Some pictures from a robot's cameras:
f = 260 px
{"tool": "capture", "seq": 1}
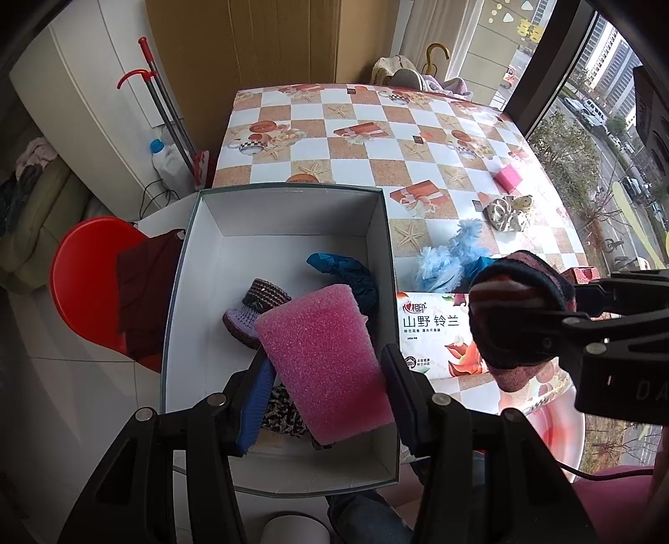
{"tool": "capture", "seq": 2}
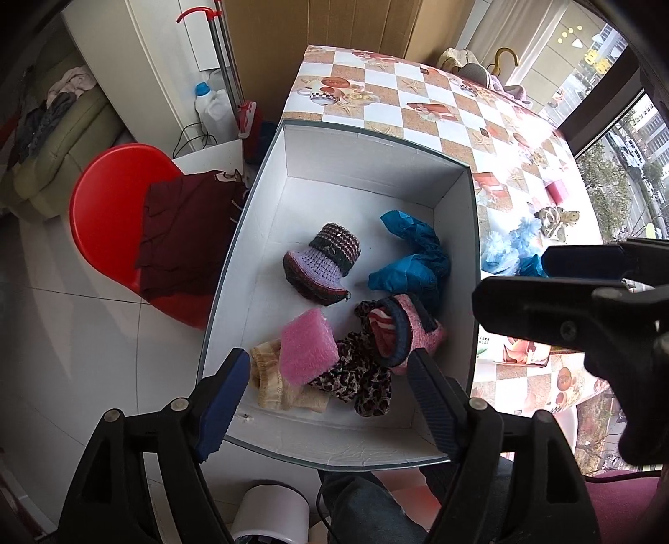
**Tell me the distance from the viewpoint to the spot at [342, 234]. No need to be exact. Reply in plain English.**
Looks like 0.24 m.

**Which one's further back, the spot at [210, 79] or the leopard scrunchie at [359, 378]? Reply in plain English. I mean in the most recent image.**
The spot at [210, 79], by depth.

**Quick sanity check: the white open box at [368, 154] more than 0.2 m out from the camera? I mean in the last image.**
yes

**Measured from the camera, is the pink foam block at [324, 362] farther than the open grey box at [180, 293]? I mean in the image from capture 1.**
no

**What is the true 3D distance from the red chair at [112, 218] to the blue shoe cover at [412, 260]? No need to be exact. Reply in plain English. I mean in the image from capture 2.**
The distance is about 0.59 m.

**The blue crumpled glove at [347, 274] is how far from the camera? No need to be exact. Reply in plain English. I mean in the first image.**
0.28 m, roughly.

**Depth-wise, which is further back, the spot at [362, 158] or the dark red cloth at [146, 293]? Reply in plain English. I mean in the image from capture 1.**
The dark red cloth at [146, 293] is deeper.

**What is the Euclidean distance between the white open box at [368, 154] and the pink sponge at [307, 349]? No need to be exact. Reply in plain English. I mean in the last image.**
My estimate is 0.21 m.

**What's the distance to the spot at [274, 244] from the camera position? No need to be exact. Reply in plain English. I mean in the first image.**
0.33 m or so.

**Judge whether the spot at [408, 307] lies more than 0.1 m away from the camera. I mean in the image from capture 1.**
yes

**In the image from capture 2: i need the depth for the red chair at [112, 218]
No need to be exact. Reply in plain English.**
It's 0.40 m away.

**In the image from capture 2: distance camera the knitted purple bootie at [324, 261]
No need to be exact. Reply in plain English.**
0.24 m from the camera.

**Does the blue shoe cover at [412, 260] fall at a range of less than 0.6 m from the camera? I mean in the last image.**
yes

